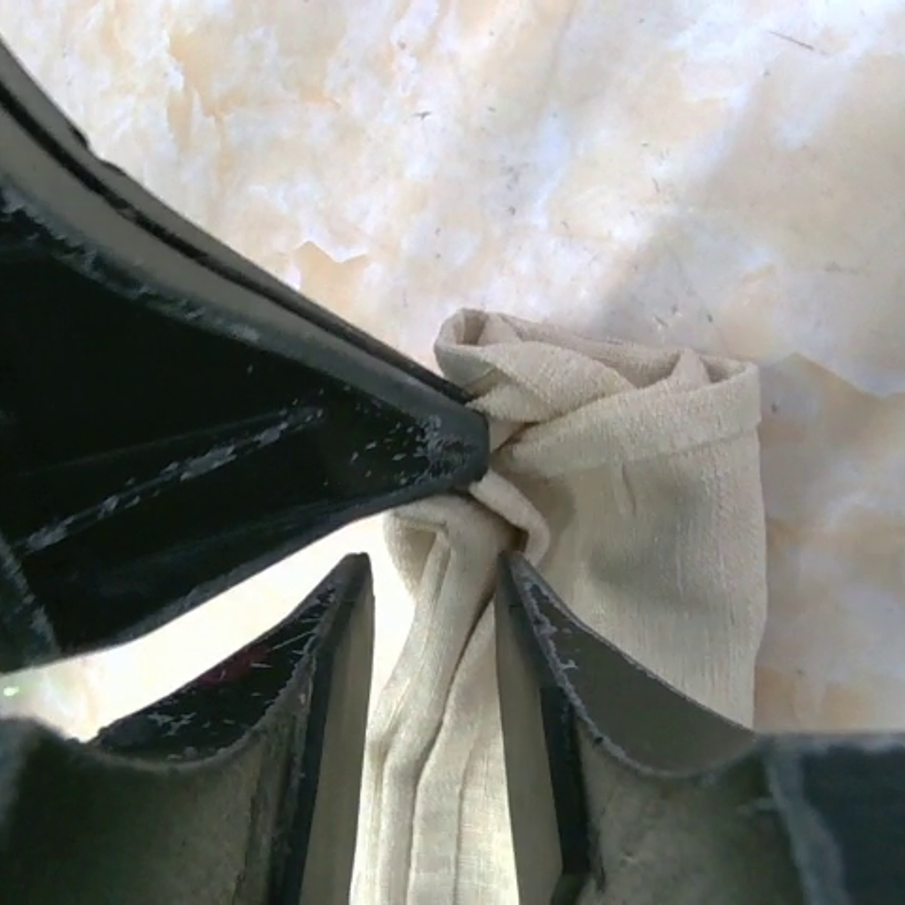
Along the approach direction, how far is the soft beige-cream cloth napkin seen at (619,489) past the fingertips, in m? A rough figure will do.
0.01
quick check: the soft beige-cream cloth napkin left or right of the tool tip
right
